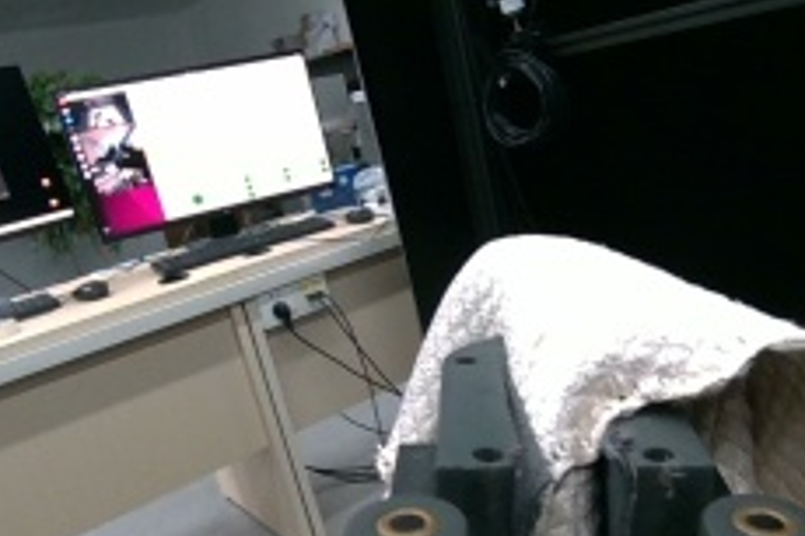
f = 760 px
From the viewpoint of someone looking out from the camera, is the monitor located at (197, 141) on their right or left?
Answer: left
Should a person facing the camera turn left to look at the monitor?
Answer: no
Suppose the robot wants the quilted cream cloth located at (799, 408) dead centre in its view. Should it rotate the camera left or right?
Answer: right
